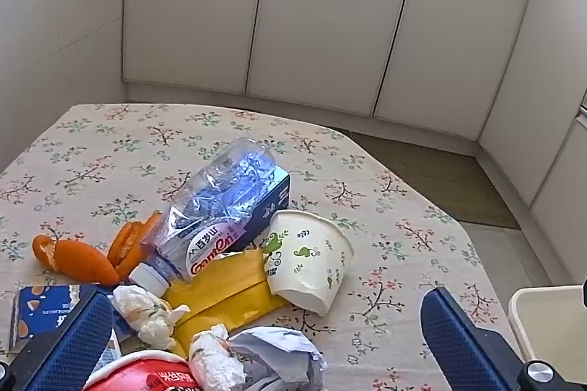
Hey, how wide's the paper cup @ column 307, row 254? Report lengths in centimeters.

approx. 7.7 cm

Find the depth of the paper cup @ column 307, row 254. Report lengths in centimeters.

approx. 31.8 cm

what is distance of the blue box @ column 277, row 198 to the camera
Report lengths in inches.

approx. 16.0 in

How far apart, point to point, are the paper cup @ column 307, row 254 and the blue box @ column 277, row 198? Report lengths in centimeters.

approx. 10.2 cm

